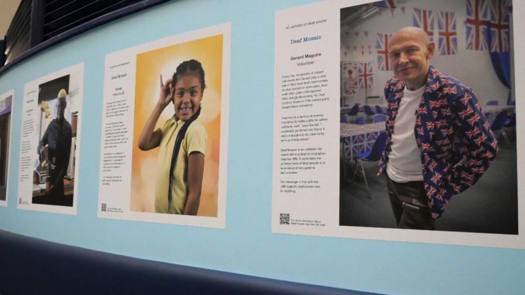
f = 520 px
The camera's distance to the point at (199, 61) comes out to 151cm.
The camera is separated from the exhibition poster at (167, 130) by 157cm.
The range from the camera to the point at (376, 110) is 122cm.
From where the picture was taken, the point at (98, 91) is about 179cm away.
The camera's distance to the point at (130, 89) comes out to 168cm.
